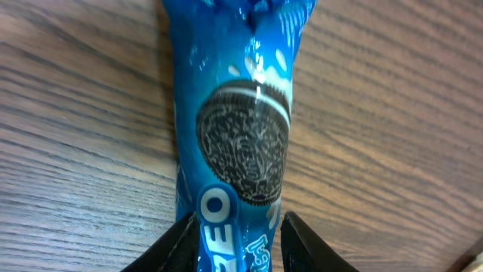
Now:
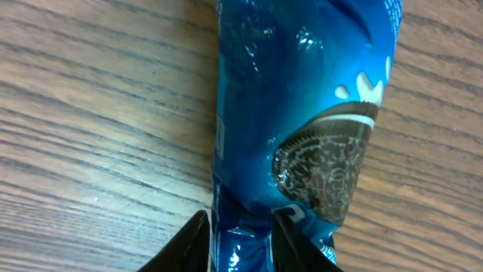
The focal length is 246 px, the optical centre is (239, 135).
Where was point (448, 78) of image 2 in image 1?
[441, 95]
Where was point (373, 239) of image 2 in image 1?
[397, 208]
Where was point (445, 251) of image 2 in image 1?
[436, 215]
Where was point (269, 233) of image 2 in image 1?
moved
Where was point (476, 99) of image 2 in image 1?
[453, 108]
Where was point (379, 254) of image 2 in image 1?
[400, 220]
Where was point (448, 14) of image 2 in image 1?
[441, 58]
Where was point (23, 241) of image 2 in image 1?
[154, 228]
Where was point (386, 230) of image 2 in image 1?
[405, 201]
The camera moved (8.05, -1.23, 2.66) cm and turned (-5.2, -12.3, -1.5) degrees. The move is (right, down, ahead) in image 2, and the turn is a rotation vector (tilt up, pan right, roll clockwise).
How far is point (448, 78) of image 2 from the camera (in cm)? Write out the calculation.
Match in image 1: (441, 95)
Lens distortion: small
Without the rotation = (441, 95) rotated by (5.2, 12.3, 1.5) degrees = (559, 66)
Disparity in x = 559 − 448 = 111 px
Pixels from centre = 559 − 239 = 320 px
Depth = (focal length × move right − pixels from centre × move ahead) / disparity = (246 × 8.05 − 320 × 2.66) / 111 = (1980.3 − 851.2) / 111 = 1129.1 / 111 = 10.2 cm
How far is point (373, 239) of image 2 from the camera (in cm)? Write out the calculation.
Match in image 1: (397, 208)
Lens distortion: small
Without the rotation = (397, 208) rotated by (5.2, 12.3, 1.5) degrees = (477, 201)
Disparity in x = 477 − 373 = 104 px
Pixels from centre = 477 − 239 = 238 px
Depth = (focal length × move right − pixels from centre × move ahead) / disparity = (246 × 8.05 − 238 × 2.66) / 104 = (1980.3 − 633.08) / 104 = 1347.22 / 104 = 13.0 cm
